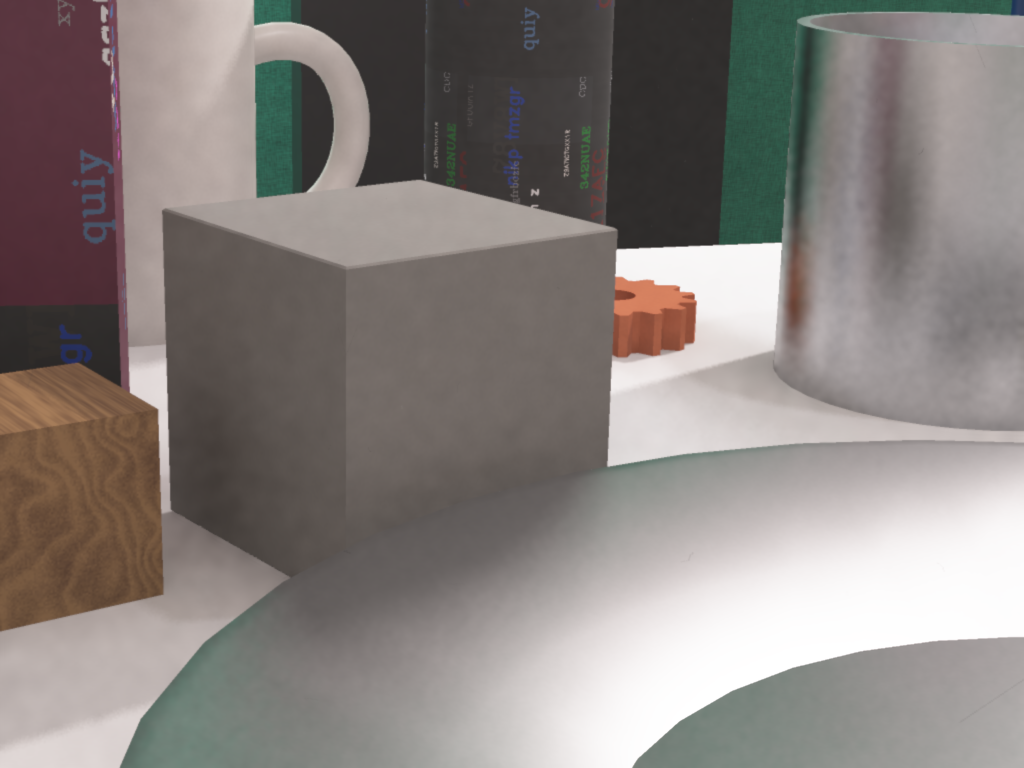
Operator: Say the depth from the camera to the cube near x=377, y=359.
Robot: Close to 29.4 cm.
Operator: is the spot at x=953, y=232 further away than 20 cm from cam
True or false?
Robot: True.
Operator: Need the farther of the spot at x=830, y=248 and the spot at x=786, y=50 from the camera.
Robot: Looks like the spot at x=786, y=50.
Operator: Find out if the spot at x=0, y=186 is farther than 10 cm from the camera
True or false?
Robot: True.
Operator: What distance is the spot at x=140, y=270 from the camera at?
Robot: 45.1 cm, roughly.
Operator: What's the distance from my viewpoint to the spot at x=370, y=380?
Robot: Around 29.4 cm.
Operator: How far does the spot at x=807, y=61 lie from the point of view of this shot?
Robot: About 41.9 cm.
